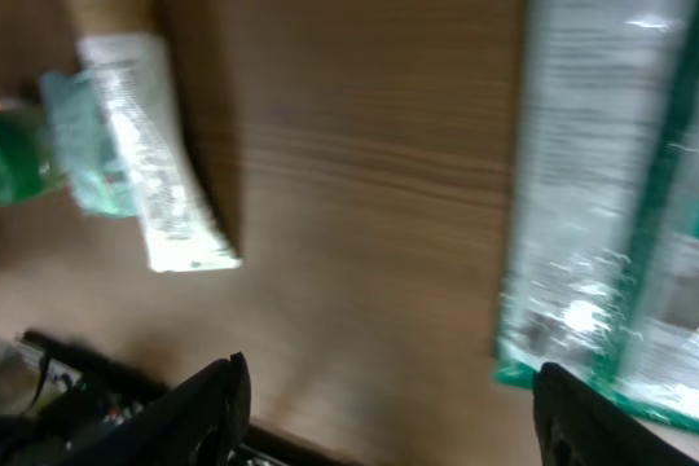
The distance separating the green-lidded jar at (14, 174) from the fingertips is 350 millimeters.
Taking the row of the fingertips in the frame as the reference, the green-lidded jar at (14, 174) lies above it.
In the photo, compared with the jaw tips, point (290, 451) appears lower.
